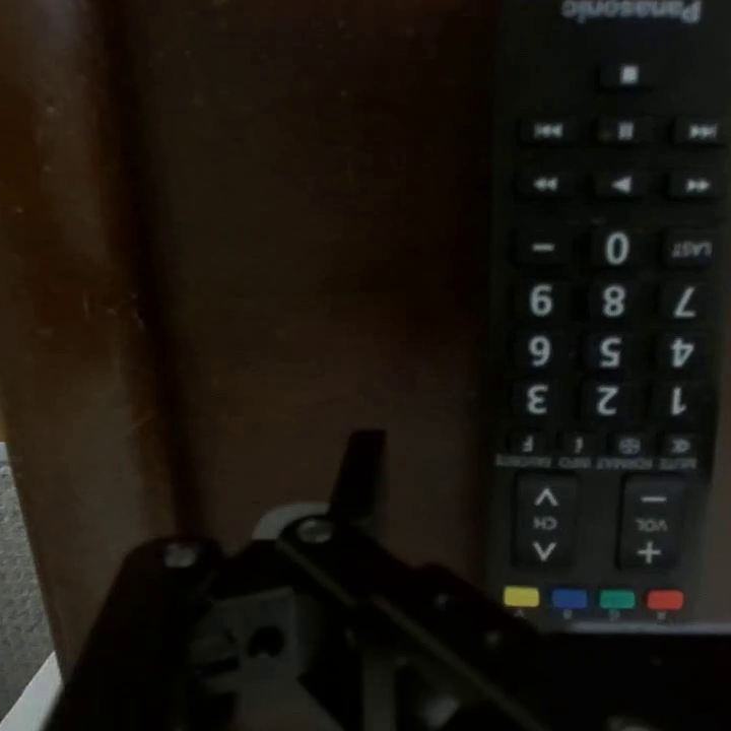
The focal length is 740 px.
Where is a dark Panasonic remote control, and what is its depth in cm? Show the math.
Pixel: (625, 74)
Opposite edges: (491, 305), (719, 318)
Span in the image = √((719 − 491)² + (318 − 305)²) = 228 px
Physical span ≈ 4.7 cm
Depth = focal length × physical span ÷ span in the image = 740 × 4.7 ÷ 228 = 15.3 cm
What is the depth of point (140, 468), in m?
0.198
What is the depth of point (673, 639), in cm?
9.5
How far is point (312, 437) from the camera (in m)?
0.211
